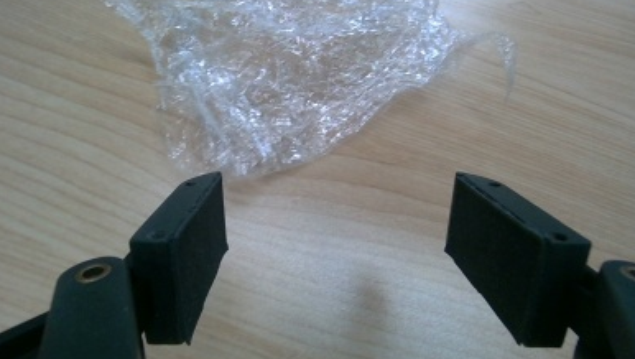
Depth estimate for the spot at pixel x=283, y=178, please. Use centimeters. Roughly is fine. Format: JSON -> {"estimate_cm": 15}
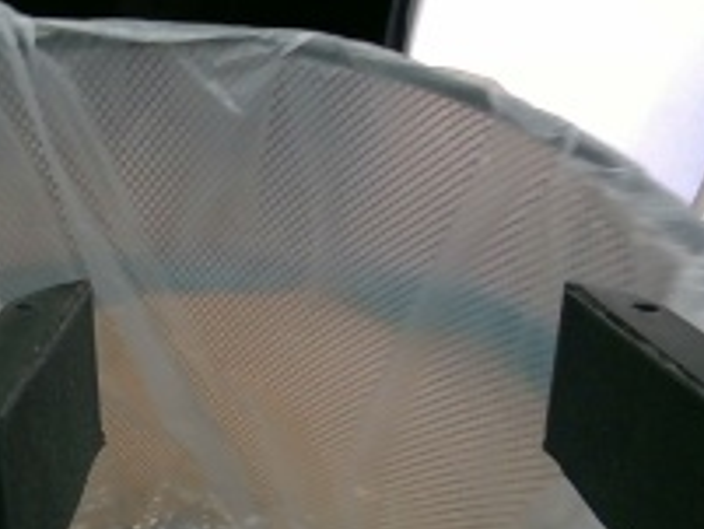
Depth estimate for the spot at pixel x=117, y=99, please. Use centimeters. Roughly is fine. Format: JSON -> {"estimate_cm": 25}
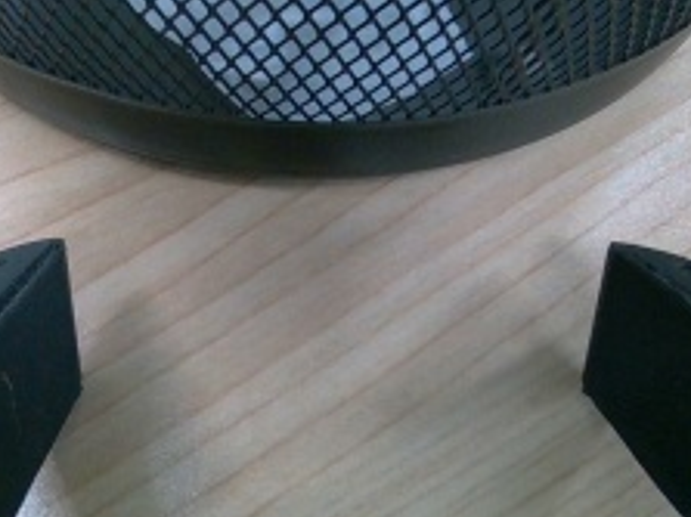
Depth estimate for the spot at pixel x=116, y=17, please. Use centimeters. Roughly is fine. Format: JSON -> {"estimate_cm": 9}
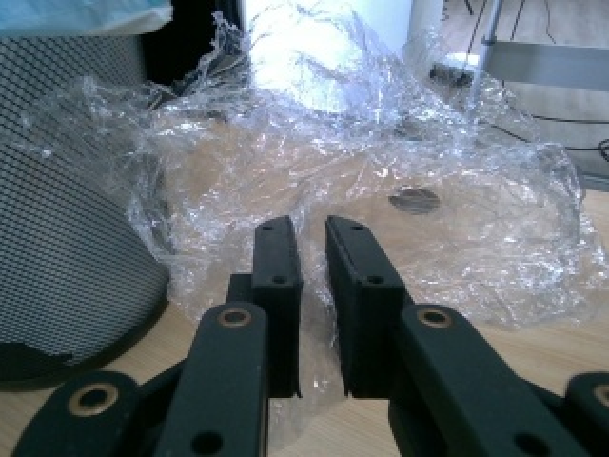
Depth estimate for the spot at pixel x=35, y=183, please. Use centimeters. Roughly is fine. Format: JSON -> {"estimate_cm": 20}
